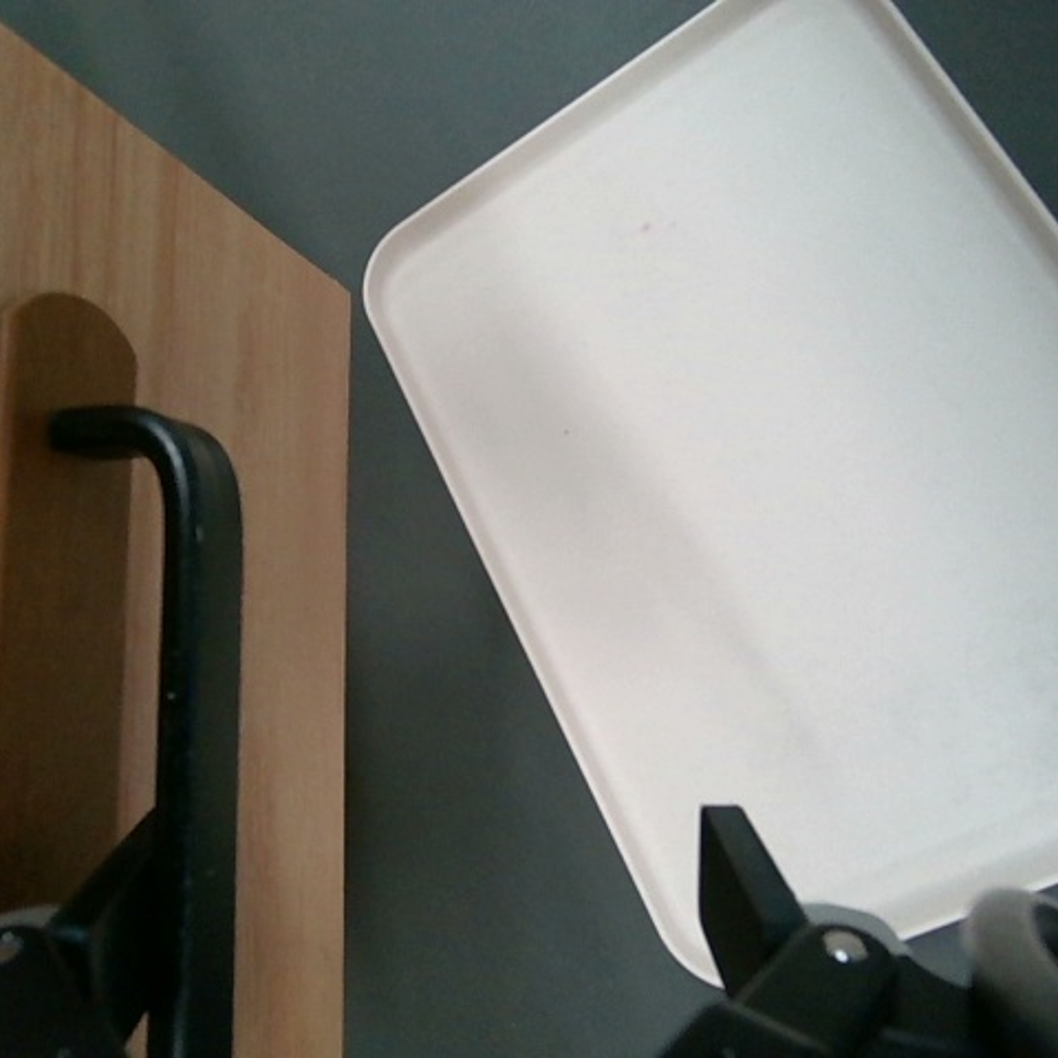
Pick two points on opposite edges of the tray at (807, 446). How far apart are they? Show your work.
Actual size ≈ 39.0 cm
Edges: (635, 59), (1023, 883)
Apparent size = √((1023 − 635)² + (883 − 59)²) = 911 px
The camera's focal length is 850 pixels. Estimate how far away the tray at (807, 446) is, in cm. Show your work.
Distance from the camera = focal length × actual size ÷ apparent size = 850 × 39.0 ÷ 911 = 36.4 cm
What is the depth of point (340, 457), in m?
0.261
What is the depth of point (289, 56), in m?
0.477
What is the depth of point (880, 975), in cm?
9.1
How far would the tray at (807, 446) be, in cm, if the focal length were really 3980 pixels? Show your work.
Distance from the camera = focal length × actual size ÷ apparent size = 3980 × 39.0 ÷ 911 = 170.4 cm
